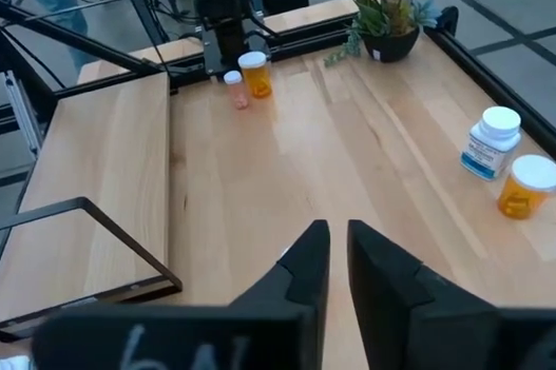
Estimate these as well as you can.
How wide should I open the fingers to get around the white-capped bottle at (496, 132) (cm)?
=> About 5.0 centimetres.
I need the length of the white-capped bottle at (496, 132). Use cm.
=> close to 8.7 centimetres
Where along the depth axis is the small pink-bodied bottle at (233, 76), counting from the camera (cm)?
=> That's 54.7 centimetres.
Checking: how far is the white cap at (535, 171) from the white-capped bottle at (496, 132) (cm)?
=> roughly 5.8 centimetres
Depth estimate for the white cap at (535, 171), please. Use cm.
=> 35.5 centimetres, roughly.
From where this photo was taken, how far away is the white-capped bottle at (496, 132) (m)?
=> That's 0.382 metres.
